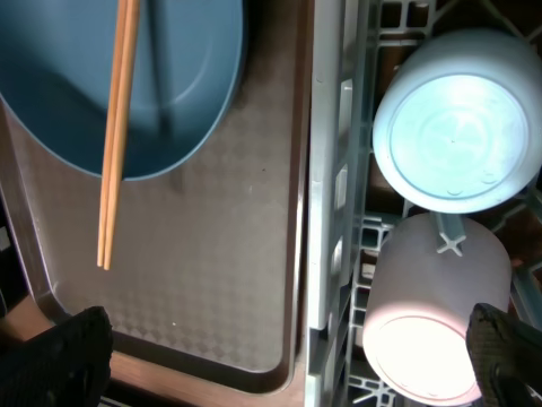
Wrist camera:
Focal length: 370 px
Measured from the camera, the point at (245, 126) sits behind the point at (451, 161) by 131 mm.
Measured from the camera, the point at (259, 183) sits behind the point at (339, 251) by 82 mm.
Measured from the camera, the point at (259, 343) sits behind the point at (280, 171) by 70 mm.
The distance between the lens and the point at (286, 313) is 309 mm.
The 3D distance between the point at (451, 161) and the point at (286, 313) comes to 216 mm.
